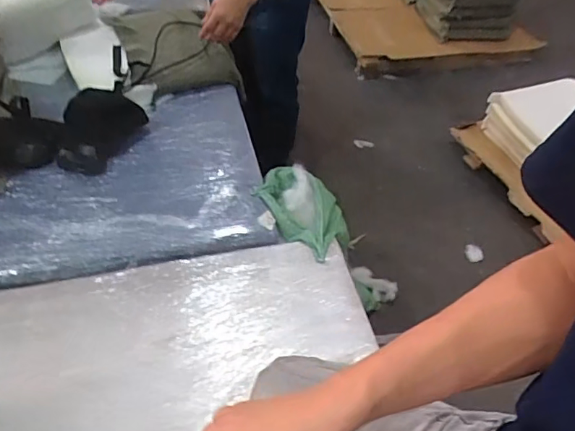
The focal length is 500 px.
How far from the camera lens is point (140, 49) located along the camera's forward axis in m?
1.572

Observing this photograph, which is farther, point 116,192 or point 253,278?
point 116,192

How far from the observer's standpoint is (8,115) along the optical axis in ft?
3.870

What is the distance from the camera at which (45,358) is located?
0.889 m

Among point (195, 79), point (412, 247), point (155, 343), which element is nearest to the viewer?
point (155, 343)

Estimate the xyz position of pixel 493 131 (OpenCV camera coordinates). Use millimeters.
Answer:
(916, -374, 2186)

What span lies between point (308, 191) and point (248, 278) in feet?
0.875

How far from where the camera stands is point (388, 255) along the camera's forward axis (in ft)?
6.215

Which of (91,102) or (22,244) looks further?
(91,102)

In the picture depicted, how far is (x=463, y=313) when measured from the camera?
402 mm

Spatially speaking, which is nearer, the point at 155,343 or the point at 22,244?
the point at 155,343

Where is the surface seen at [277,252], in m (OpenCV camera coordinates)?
(-0.021, 0.079, 1.063)

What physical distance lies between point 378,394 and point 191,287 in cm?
68.5

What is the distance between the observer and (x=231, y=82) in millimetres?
1522

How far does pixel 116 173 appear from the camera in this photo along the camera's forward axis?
3.904 ft

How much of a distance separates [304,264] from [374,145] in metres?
1.408

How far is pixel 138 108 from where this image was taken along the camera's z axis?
1267 millimetres

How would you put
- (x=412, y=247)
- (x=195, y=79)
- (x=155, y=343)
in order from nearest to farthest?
1. (x=155, y=343)
2. (x=195, y=79)
3. (x=412, y=247)

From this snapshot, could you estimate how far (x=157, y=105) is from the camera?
1398 millimetres

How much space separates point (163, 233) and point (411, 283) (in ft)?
3.387

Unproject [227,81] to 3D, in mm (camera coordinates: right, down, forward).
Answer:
(-181, -405, 1516)

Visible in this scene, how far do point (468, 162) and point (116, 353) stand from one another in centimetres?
181.6

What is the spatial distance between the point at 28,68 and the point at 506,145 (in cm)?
190.5
